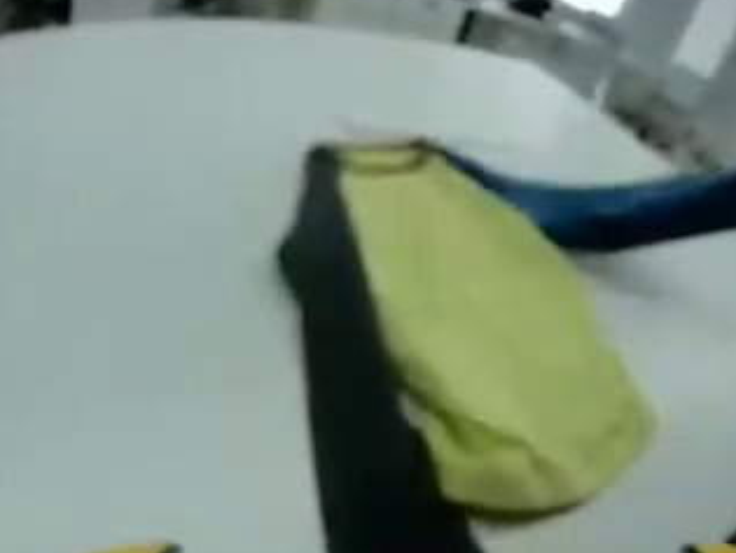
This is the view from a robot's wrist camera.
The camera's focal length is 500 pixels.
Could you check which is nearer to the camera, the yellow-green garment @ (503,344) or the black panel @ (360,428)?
The black panel
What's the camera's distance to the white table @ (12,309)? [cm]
~29.5 cm
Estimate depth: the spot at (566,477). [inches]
~10.5 in
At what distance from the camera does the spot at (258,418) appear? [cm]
~28.0 cm
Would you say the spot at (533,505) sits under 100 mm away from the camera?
No
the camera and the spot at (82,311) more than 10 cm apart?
Yes
